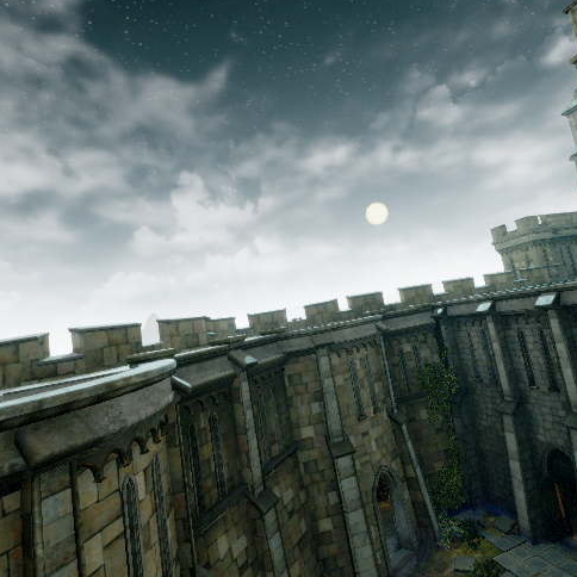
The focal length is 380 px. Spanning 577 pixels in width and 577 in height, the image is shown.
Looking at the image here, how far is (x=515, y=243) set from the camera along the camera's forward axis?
32.1m

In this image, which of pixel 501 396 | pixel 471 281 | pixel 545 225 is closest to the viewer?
pixel 501 396

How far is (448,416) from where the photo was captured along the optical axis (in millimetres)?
20819

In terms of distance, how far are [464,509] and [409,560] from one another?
4.72 metres

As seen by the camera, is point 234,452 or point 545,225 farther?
point 545,225

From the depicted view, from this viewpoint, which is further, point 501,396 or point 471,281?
point 471,281

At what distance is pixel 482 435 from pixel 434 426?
231 centimetres

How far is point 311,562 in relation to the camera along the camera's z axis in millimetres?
15090

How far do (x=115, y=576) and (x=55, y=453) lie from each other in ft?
8.73

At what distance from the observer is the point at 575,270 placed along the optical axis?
31.7m

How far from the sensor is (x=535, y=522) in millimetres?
16452

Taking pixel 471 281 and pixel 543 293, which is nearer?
pixel 543 293

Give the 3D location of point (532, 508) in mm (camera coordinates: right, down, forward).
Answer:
(10423, 9325, 16495)

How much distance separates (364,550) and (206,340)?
10.5m

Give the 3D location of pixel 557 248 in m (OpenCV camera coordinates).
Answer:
(23.01, -3.42, 31.44)

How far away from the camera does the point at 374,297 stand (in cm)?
2467

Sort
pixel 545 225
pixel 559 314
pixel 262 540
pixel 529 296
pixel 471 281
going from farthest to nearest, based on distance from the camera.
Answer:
pixel 545 225
pixel 471 281
pixel 529 296
pixel 559 314
pixel 262 540

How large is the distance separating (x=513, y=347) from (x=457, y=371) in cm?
383

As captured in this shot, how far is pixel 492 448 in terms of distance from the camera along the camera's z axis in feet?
62.4

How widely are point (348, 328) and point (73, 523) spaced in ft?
42.8

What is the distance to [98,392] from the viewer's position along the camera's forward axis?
19.7 feet

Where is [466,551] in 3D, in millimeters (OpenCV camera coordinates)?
(7660, 11175, 16792)

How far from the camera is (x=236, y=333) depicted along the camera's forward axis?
24399mm
